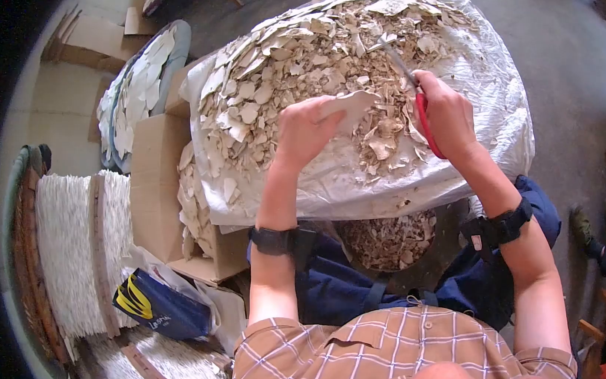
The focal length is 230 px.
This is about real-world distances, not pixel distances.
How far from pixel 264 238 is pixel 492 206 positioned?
301 millimetres

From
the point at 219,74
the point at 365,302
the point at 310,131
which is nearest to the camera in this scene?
the point at 310,131

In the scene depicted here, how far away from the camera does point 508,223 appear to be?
0.18m

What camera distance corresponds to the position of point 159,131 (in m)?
0.78

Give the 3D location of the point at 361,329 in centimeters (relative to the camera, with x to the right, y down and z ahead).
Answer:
(6.6, 17.1, 23.5)

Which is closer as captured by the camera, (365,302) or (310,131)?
(310,131)

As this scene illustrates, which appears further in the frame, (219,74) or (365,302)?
(219,74)

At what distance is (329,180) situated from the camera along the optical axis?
1.549 ft

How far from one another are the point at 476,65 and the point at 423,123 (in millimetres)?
308

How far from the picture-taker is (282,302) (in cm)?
29.8

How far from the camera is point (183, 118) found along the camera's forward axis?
2.905 ft

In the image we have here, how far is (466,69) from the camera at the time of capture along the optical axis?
34.0 centimetres

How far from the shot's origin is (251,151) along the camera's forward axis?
0.56 m

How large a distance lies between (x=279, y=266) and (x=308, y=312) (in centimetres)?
11.1

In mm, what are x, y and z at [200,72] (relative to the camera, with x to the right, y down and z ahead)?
(-370, -407, 663)

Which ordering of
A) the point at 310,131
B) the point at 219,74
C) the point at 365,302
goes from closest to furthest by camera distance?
the point at 310,131 < the point at 365,302 < the point at 219,74

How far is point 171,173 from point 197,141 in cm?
28.8

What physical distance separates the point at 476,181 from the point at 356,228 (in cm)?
48.9

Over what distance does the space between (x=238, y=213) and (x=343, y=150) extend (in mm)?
309

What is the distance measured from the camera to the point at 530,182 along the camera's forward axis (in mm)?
257

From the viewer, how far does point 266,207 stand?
0.986 feet

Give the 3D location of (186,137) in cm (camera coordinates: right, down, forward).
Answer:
(-51.3, -23.3, 88.9)
